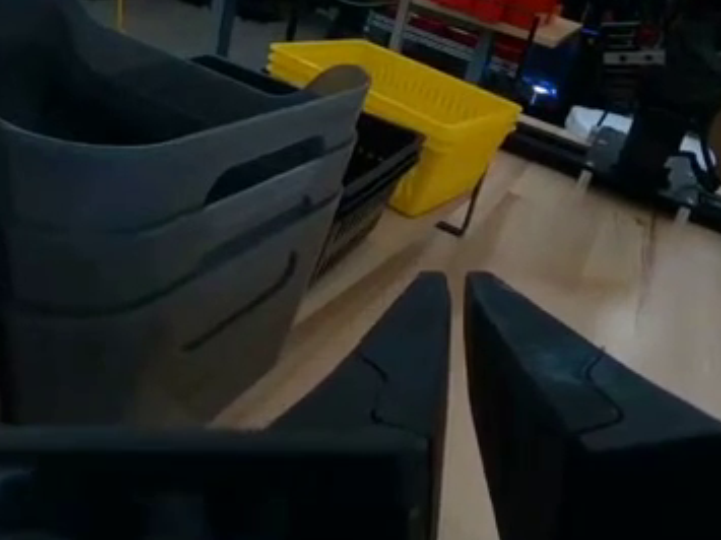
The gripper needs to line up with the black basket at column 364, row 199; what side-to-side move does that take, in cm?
Maybe 3.0 cm left.
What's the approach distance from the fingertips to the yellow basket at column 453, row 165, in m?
Roughly 0.319 m.
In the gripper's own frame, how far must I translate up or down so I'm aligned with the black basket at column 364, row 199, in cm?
Shift 5.9 cm down.
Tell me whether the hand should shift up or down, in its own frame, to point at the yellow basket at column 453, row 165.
Move the gripper down.
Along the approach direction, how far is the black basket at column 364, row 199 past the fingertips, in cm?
It's 20.9 cm.
